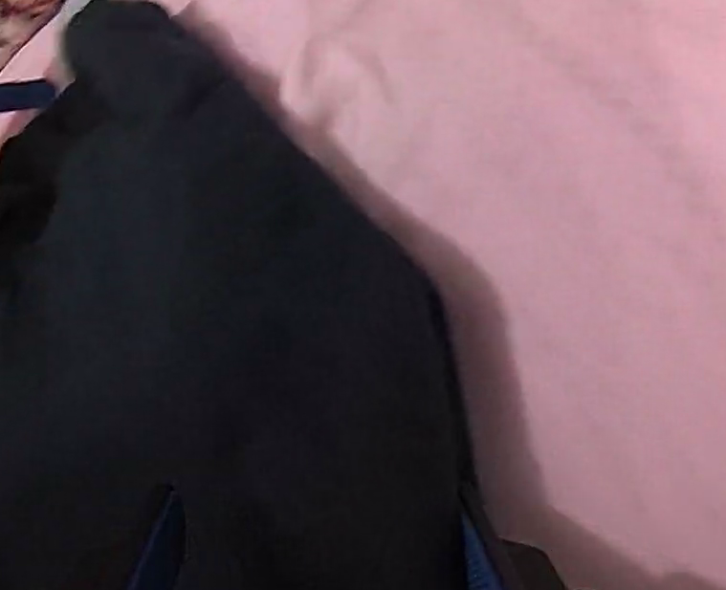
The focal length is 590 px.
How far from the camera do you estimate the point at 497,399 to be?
0.129 m

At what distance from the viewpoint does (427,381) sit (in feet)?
0.422

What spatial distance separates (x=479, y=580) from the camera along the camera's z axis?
0.298 ft

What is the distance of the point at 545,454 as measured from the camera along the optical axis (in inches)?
4.74

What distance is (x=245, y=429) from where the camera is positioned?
0.138 meters

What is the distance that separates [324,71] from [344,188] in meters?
0.056

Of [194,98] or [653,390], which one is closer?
[653,390]

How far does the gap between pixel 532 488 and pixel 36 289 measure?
0.606 feet

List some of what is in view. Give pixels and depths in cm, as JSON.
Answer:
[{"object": "dark cloth", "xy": [217, 338], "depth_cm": 15.2}]

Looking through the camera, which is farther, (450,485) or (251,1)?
(251,1)

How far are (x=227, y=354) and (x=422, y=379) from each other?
0.171ft

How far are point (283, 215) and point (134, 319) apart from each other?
55 millimetres

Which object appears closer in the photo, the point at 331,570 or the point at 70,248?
the point at 331,570

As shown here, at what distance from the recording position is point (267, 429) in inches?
5.33

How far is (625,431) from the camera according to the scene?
0.378 ft

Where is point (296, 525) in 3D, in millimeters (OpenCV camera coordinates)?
(-14, 50, 121)

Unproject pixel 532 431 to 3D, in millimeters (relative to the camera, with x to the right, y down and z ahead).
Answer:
(38, 29, 123)

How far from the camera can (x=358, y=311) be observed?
141 millimetres
